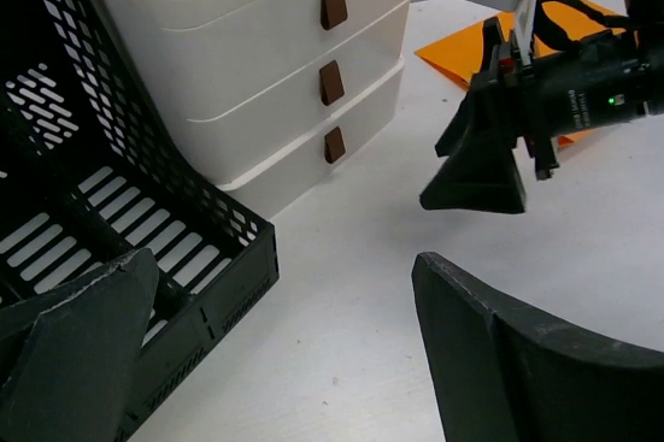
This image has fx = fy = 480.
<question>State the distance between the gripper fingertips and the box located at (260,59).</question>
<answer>~242 mm</answer>
